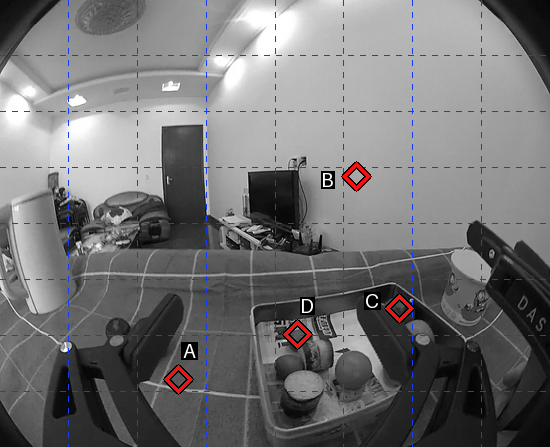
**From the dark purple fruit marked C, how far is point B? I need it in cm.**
Around 113.9 cm.

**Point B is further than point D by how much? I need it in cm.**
Around 96.8 cm.

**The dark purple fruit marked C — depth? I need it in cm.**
Around 19.8 cm.

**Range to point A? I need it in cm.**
Around 16.1 cm.

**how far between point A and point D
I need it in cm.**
Around 13.5 cm.

